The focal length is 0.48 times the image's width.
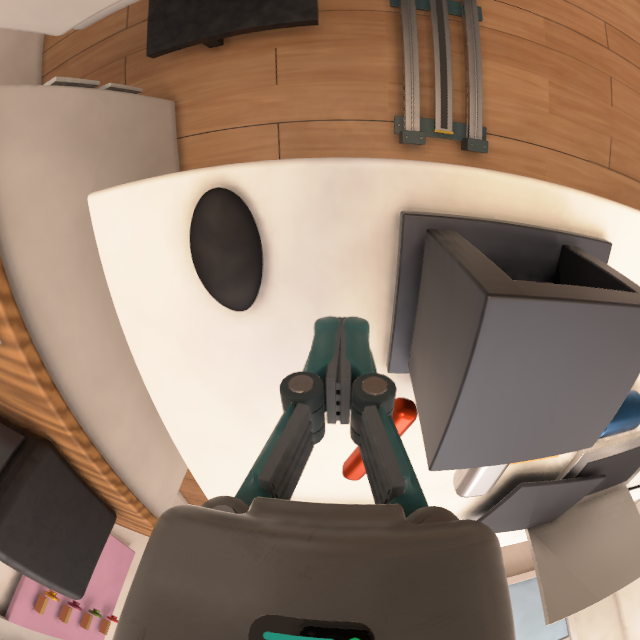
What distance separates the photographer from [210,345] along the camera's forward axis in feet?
0.999

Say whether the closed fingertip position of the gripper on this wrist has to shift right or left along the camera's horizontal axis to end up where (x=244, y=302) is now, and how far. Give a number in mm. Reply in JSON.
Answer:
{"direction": "left", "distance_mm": 74}

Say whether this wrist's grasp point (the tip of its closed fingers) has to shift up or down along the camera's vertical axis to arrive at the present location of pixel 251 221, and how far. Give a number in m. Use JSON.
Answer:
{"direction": "up", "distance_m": 0.093}

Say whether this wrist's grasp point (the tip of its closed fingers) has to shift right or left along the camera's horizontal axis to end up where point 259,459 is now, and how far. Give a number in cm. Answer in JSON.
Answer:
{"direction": "left", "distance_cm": 2.6}

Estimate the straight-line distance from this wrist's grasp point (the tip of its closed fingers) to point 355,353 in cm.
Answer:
2.1

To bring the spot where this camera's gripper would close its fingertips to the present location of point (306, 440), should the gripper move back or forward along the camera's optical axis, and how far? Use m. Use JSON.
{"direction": "back", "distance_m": 0.039}

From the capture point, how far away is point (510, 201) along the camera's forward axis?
20.5cm

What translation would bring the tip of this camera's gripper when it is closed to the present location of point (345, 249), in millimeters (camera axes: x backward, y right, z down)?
(-107, 11, -72)

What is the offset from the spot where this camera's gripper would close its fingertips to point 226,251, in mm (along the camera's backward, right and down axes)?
(-91, -82, -69)

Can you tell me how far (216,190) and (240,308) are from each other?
0.102 meters

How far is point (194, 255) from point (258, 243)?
0.175 ft

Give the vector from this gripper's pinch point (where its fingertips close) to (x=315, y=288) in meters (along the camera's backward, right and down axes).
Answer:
(-0.127, -0.013, -0.043)

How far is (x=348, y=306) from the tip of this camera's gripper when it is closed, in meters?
0.137

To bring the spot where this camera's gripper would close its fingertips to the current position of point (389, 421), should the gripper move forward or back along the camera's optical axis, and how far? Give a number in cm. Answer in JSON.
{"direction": "back", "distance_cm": 4.9}

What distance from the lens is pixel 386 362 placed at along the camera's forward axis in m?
0.296

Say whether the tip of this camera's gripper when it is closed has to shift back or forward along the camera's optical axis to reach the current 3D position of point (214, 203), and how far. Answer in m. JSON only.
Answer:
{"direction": "forward", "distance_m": 0.076}

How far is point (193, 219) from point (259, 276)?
7.2 cm

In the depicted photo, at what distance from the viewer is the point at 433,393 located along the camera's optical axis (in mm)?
187

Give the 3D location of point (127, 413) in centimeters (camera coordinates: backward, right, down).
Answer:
(-67.6, -50.9, 24.7)

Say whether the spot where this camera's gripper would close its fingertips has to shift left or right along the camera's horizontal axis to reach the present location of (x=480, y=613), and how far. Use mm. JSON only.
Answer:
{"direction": "right", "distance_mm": 16}
